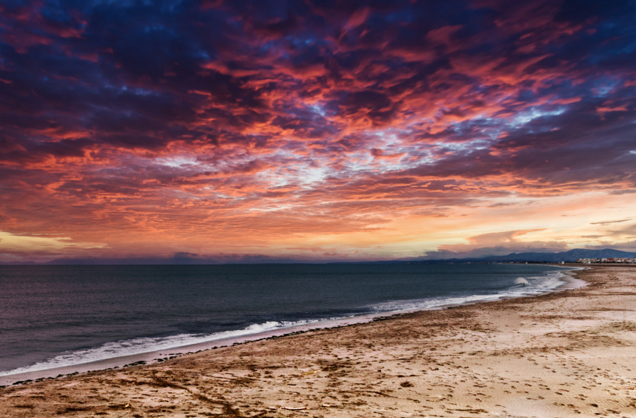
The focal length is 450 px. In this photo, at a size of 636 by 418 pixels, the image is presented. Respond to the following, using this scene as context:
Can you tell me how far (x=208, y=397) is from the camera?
1365 cm

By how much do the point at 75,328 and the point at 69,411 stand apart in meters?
25.0

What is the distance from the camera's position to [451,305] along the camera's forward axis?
48.2 meters

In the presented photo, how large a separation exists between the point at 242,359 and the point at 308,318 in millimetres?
20546

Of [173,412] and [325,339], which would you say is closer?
[173,412]

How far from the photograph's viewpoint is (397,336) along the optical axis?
84.1 feet

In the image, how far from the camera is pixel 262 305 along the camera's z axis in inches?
2070

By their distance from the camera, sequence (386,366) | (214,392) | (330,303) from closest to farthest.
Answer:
1. (214,392)
2. (386,366)
3. (330,303)

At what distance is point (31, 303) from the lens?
179ft

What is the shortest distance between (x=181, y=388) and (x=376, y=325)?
1859 cm

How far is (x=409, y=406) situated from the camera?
12279 millimetres

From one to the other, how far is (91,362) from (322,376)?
1306 cm

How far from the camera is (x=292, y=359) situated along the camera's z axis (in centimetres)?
1990

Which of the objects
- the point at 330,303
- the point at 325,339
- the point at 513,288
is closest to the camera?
the point at 325,339

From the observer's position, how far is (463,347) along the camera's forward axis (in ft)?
69.8

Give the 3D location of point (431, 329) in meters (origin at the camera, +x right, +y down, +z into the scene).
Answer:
(6.84, 7.67, 28.17)

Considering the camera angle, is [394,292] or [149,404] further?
[394,292]

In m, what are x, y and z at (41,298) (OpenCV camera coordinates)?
(-41.38, 13.68, 62.45)

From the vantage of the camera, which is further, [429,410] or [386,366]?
[386,366]

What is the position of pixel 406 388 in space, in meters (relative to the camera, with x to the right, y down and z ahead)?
(2.78, 5.85, 14.28)

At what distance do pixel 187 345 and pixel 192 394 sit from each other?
13.0m

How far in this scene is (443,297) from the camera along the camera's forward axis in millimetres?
62924

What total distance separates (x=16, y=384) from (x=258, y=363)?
9.97m
